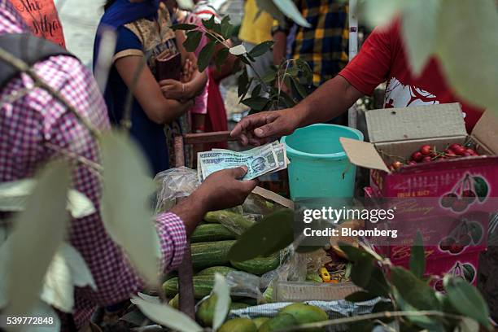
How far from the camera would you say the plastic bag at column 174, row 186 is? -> Around 1.94 m
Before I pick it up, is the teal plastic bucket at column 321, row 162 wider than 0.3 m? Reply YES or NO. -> NO
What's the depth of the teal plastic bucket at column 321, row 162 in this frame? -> Around 1.90 m
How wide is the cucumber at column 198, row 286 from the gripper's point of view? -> Around 0.05 m
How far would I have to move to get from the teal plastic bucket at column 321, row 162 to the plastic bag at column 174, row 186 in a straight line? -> Around 0.37 m
